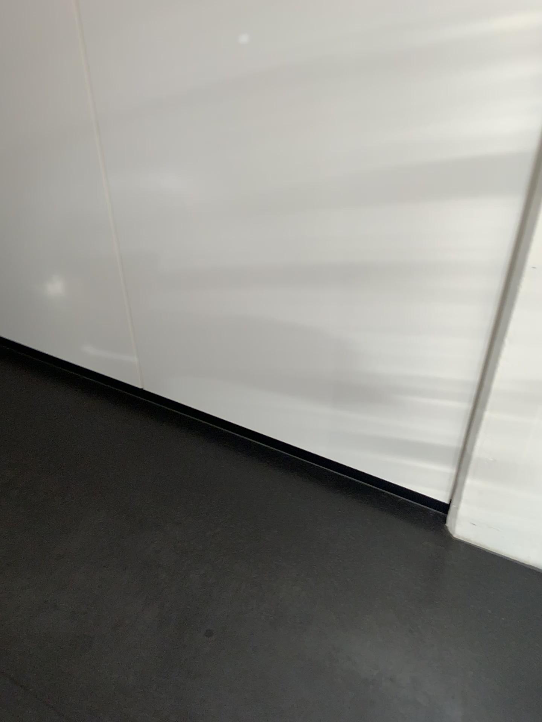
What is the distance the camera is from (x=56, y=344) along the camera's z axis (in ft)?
7.50

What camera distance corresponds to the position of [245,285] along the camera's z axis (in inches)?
65.7

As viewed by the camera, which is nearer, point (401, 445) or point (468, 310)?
point (468, 310)

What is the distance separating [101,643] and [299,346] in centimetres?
91

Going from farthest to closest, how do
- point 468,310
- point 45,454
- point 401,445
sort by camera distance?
point 45,454
point 401,445
point 468,310

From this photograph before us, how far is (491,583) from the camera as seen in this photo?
1.60 m

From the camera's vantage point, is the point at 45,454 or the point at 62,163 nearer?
the point at 62,163

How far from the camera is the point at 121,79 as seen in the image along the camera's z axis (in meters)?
1.50

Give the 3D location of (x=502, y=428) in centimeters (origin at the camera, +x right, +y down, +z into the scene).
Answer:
(56, 17, 145)

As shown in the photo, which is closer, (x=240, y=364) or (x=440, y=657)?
(x=440, y=657)

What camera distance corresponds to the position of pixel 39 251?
6.68ft

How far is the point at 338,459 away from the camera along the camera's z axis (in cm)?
187

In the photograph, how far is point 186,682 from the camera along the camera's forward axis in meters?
1.39

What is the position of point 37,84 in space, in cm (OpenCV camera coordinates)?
(-65, -75, 165)

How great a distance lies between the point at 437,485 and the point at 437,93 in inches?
41.3

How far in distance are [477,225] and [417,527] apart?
914mm

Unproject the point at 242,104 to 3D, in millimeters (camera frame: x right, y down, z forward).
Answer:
(-68, -586, 1379)

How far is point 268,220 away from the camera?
4.98ft

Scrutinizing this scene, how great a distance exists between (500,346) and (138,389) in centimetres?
130

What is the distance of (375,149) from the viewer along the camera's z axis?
4.22 ft

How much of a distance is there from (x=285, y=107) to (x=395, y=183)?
299mm

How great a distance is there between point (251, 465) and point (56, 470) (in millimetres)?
629

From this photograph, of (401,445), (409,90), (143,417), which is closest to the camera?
(409,90)
